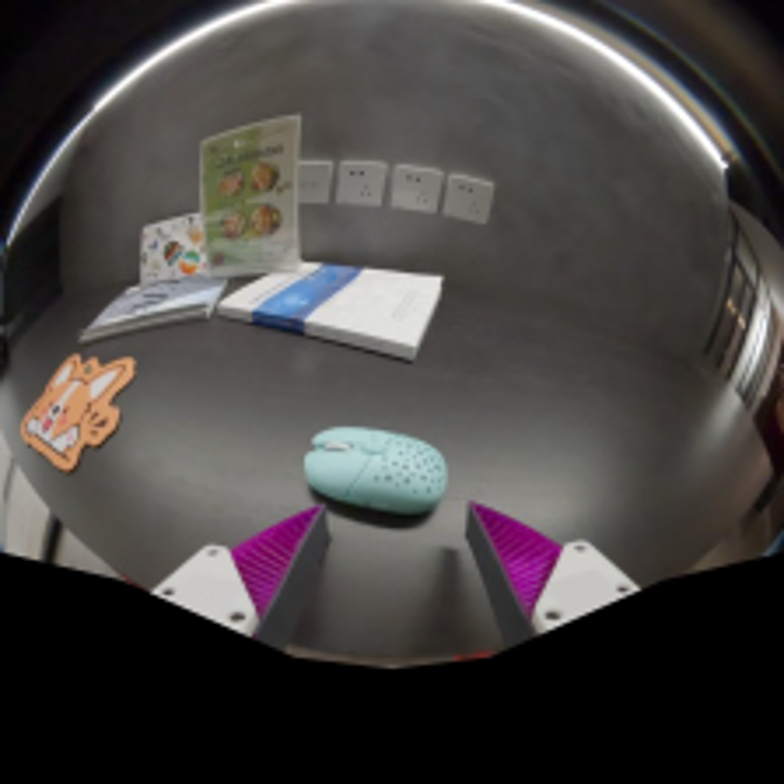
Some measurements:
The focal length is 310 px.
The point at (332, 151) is 0.258 m above the tabletop.
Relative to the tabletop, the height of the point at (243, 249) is 0.066 m.
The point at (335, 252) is 0.045 m above the tabletop.
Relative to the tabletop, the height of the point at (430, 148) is 0.281 m.
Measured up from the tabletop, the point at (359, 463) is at 0.030 m.
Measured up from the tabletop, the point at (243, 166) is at 0.235 m.
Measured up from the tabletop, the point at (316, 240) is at 0.069 m.
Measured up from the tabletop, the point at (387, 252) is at 0.054 m.
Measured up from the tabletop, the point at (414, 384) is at 0.000 m.
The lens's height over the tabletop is 0.196 m.
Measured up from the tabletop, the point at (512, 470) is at 0.000 m.
